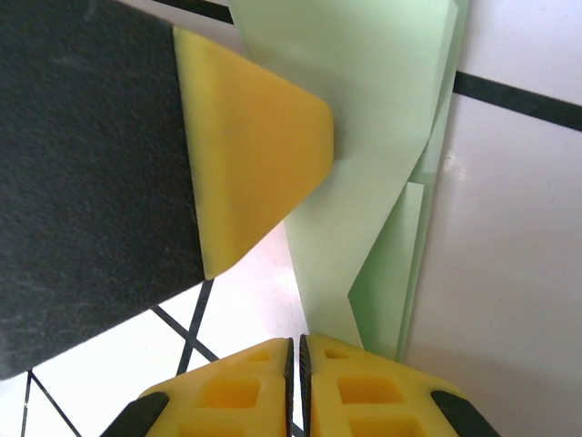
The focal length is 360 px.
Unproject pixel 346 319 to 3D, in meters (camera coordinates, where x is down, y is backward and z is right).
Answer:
(0.024, -0.090, 0.014)

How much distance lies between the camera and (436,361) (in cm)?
8.1

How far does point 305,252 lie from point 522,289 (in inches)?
1.89

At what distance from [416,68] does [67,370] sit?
0.20 metres

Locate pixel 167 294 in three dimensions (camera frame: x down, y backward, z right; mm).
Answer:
(11, -55, -19)

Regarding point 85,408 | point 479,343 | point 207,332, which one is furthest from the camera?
point 85,408

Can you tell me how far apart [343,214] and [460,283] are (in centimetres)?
2.9

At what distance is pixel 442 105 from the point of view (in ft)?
0.23

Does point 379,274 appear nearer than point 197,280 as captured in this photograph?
No

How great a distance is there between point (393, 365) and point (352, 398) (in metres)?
0.01

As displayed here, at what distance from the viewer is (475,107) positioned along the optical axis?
0.07 meters

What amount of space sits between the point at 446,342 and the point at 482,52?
61mm

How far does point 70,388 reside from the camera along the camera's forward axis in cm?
17.7

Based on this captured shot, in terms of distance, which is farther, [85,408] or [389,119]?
[85,408]

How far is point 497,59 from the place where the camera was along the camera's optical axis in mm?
67

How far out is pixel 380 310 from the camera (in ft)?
0.28

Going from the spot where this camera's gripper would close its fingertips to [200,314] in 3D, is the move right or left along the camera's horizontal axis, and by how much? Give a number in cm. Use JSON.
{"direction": "left", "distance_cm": 3.2}

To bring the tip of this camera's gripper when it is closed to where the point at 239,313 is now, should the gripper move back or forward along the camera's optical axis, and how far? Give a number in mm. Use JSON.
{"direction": "forward", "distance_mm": 18}

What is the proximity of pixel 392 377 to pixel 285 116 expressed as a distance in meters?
0.05

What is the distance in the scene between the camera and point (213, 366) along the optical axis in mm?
73

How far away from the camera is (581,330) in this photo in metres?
0.07

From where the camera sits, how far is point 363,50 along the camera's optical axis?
0.247 feet

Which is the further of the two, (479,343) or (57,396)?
(57,396)

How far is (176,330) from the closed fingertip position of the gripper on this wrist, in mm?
55

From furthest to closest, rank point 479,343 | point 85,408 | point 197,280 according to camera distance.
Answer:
point 85,408, point 479,343, point 197,280

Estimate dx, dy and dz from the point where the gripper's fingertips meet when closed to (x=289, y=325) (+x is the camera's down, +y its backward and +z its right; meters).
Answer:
(-0.005, -0.009, -0.002)

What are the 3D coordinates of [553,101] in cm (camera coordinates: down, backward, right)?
(-2.2, -6.4, 4.7)
